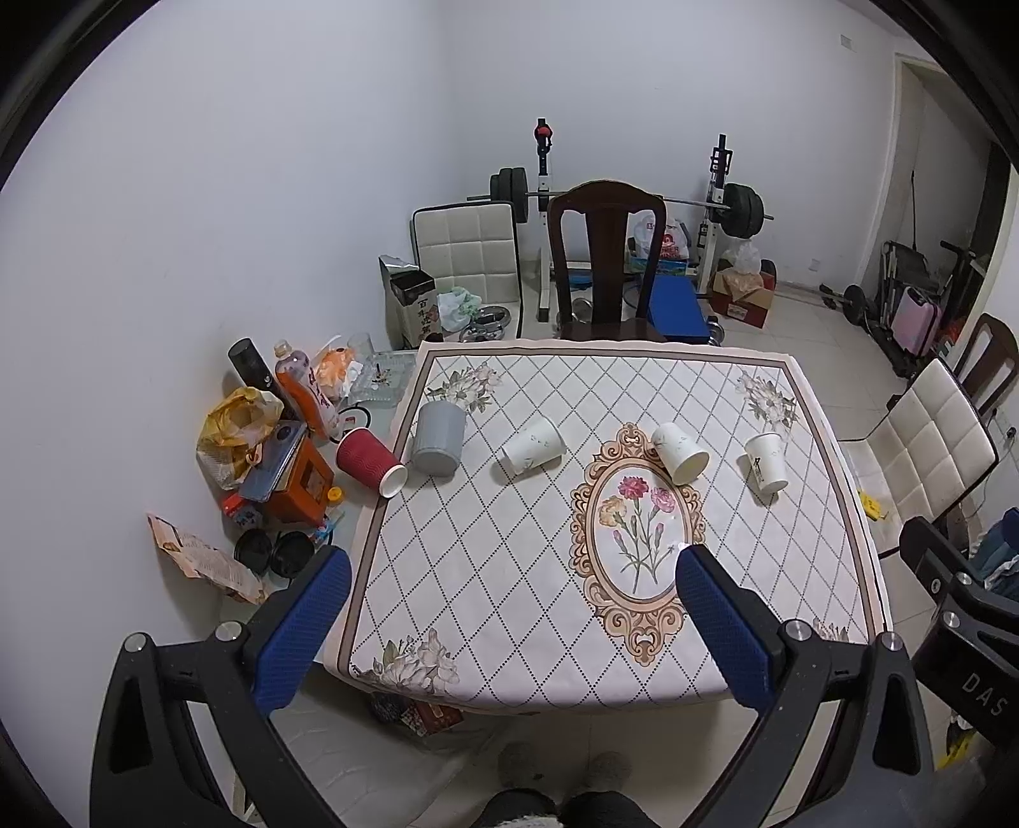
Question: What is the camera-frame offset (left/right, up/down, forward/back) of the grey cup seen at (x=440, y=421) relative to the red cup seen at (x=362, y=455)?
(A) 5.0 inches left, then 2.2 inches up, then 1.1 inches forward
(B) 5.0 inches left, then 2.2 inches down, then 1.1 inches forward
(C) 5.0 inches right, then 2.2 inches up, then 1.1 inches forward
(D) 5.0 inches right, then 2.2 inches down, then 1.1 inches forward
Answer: (C) 5.0 inches right, then 2.2 inches up, then 1.1 inches forward

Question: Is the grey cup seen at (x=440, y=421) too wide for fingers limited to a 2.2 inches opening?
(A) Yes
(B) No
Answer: (A) Yes

